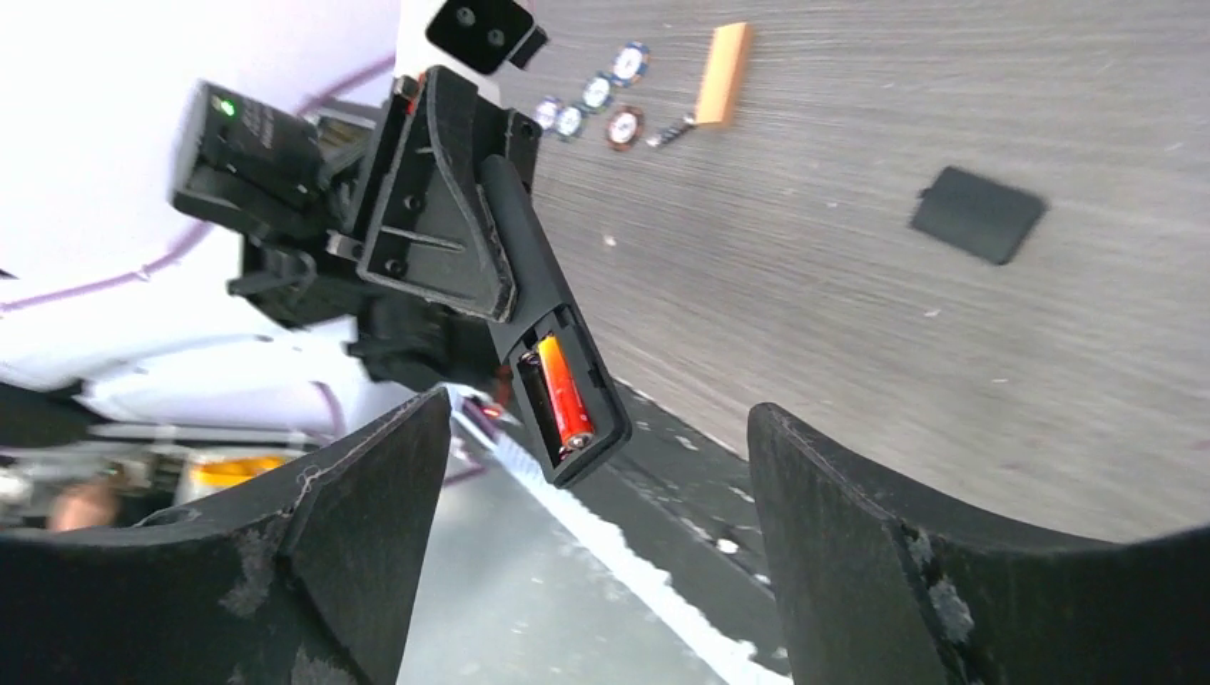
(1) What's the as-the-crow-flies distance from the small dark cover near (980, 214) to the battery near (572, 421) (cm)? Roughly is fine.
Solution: My estimate is 26 centimeters.
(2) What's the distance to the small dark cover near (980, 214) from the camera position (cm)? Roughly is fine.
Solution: It's roughly 32 centimeters from the lens.
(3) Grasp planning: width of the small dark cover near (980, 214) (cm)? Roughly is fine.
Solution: It measures about 4 centimeters.
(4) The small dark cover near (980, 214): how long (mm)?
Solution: I'd guess 58 millimeters.
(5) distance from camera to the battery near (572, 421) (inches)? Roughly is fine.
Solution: It's roughly 8 inches from the lens.
